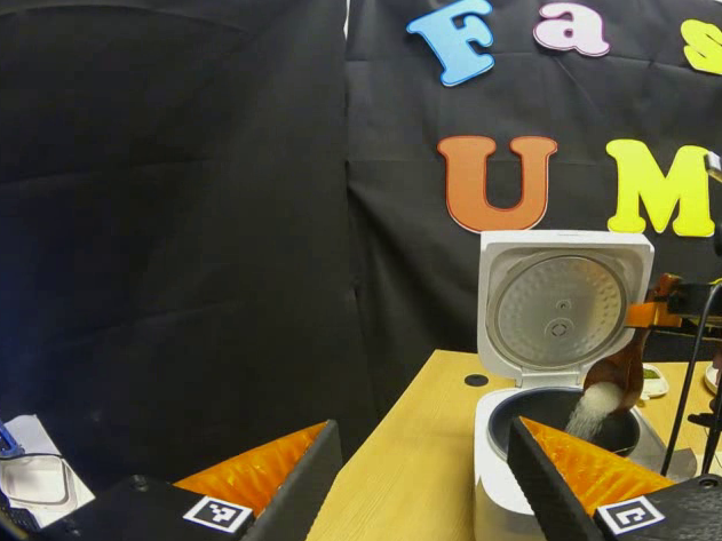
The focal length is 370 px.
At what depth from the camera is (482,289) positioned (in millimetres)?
421

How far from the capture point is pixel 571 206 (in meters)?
0.790

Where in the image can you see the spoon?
(617,378)

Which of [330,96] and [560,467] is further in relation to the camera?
[330,96]

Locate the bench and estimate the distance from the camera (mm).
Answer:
(406, 515), 363 mm

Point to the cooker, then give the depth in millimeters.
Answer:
(502, 496), 243 millimeters

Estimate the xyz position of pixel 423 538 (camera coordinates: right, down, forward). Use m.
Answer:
(0.050, 0.361, 0.318)

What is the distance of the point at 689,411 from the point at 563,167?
714 millimetres

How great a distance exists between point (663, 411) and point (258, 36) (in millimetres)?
1265

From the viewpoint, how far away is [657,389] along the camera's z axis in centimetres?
51.4

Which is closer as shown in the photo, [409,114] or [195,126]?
[195,126]

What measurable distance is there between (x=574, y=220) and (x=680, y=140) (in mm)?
410

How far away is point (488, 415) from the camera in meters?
0.409

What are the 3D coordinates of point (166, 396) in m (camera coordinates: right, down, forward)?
(-0.415, 0.285, 0.636)

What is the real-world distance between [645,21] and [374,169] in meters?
0.976

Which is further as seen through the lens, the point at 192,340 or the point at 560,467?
the point at 192,340

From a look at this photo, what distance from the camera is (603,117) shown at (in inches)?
27.79

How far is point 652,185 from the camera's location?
683 millimetres

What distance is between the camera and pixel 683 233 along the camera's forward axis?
66.3cm

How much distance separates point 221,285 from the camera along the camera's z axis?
0.738 metres
